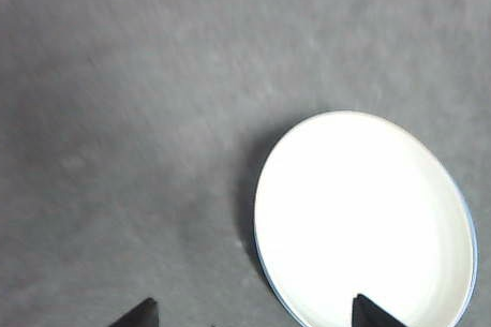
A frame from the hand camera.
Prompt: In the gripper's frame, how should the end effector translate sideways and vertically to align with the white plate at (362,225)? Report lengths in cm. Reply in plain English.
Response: The in-plane displacement from the gripper axis to the white plate at (362,225) amounts to 9.4 cm right and 10.8 cm down.

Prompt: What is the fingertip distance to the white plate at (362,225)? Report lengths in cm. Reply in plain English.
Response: Right now, the white plate at (362,225) is 32.4 cm from the gripper tips.

